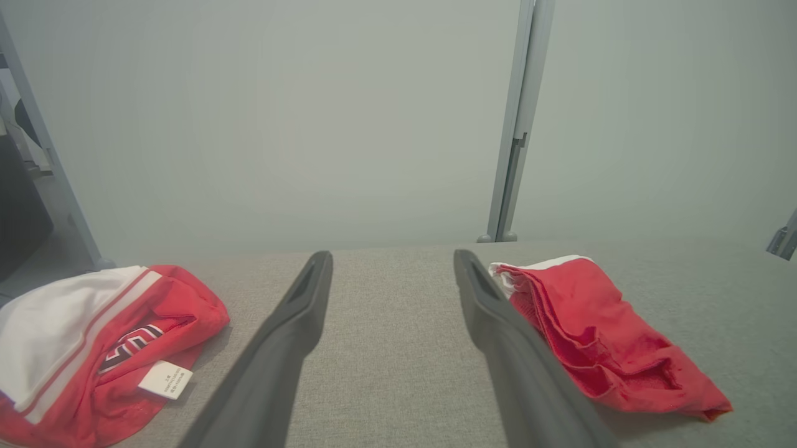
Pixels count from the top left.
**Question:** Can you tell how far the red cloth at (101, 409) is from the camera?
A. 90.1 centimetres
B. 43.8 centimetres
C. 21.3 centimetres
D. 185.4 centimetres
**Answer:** C.

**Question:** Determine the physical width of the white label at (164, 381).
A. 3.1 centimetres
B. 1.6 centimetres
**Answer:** A.

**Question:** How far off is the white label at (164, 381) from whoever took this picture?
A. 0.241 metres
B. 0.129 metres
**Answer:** A.

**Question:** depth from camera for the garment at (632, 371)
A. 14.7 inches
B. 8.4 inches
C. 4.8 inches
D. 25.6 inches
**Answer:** B.

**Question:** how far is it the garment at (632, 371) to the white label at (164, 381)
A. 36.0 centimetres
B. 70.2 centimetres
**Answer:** A.

